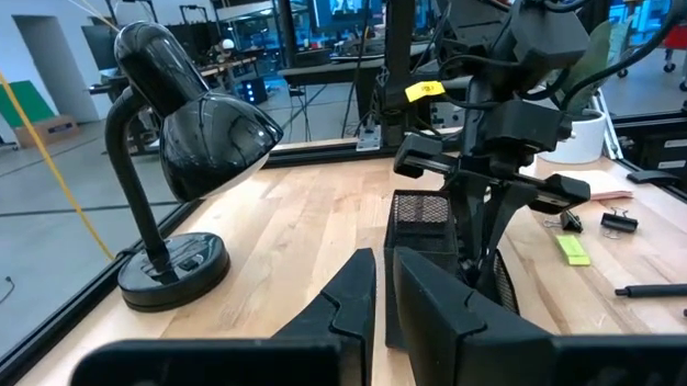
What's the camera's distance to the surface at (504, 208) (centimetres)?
Approximately 32.3 centimetres.

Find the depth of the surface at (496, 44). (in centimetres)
Approximately 32.3 centimetres.

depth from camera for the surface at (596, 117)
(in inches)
Approximately 23.3 inches.

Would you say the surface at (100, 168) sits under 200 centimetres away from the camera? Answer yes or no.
No.

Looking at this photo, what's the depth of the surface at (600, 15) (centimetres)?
Approximately 59.1 centimetres.

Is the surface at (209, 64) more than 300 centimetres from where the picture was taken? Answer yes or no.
Yes.

